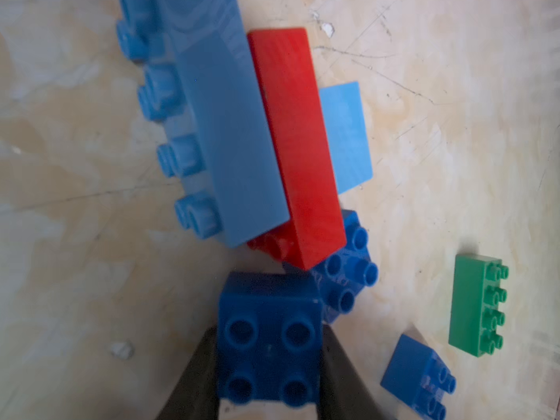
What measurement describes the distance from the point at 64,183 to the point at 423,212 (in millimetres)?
189

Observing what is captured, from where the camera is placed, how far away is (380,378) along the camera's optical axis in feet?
0.536

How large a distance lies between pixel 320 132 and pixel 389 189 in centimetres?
9.3

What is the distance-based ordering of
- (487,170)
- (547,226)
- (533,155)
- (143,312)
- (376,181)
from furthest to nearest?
(547,226) > (533,155) > (487,170) > (376,181) > (143,312)

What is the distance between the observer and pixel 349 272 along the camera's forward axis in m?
0.111

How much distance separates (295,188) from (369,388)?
13.6 cm

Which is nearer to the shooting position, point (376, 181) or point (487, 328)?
point (376, 181)

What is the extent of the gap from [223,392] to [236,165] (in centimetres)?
6.4

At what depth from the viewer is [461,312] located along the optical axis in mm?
206

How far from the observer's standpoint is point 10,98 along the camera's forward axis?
0.062m

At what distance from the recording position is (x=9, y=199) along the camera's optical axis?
0.064 m

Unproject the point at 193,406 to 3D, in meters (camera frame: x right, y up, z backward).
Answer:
(-0.020, -0.043, -0.063)

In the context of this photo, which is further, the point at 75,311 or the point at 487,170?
the point at 487,170

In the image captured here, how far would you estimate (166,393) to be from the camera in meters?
0.092

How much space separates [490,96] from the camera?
0.758 feet

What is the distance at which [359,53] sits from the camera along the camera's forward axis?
5.34 inches

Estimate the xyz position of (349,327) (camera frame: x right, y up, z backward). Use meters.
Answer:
(0.036, -0.057, -0.145)
